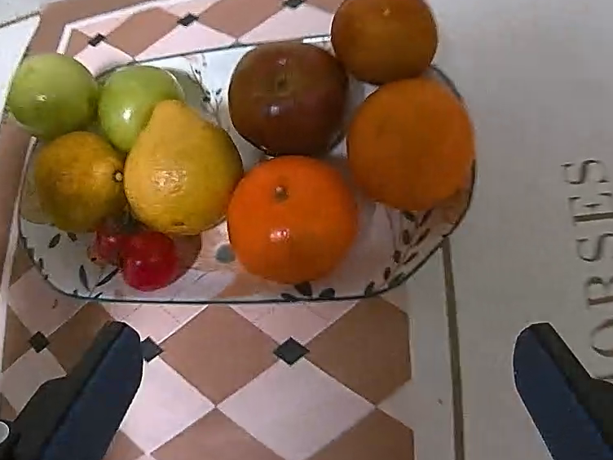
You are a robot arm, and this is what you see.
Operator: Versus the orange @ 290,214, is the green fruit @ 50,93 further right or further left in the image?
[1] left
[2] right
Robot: [1]
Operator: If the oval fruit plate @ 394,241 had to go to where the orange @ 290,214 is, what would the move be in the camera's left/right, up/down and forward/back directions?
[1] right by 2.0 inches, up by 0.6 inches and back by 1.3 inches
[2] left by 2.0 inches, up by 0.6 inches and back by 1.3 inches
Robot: [2]
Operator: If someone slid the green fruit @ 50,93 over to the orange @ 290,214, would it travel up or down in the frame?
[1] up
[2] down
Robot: [2]
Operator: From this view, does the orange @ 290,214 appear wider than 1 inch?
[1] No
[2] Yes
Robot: [2]
